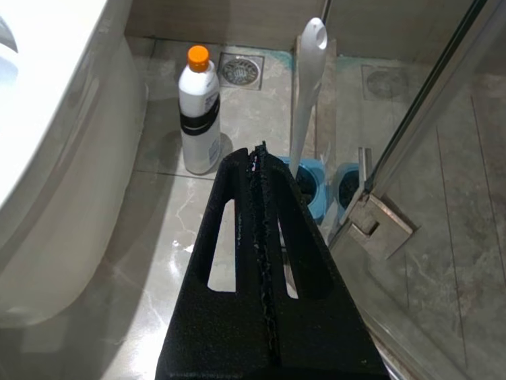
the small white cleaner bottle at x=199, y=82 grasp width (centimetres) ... 6.7
